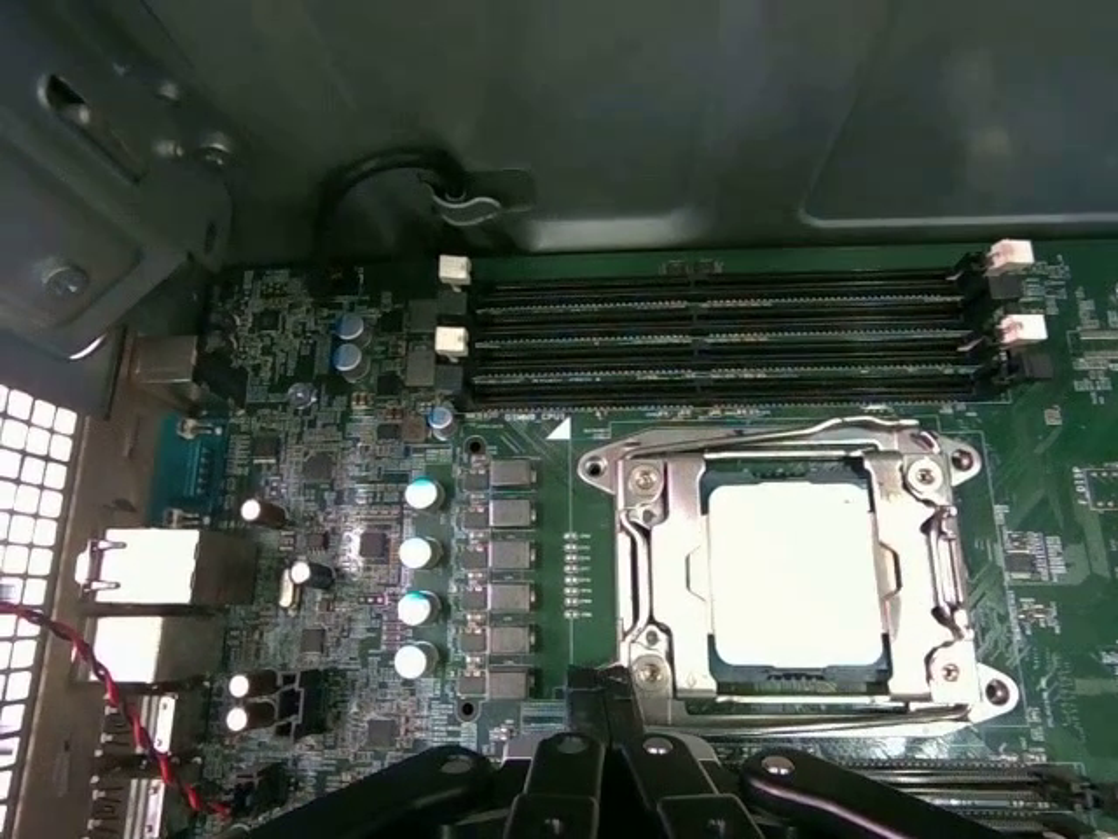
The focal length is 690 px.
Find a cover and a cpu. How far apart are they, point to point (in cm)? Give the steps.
Cover: pixel (678, 577), depth ~ 16.8 cm
Cpu: pixel (790, 574), depth ~ 16.5 cm
Offset across the image ~ 2.6 cm
Depth offset = 16.8 - 16.5 = 0.3 cm
Straight-line distance = sqrt(offset across the image**2 + depth offset**2) = sqrt(2.6**2 + 0.3**2) = 2.6 cm
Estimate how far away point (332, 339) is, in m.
0.20
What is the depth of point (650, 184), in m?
0.17
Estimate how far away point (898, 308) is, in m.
0.18
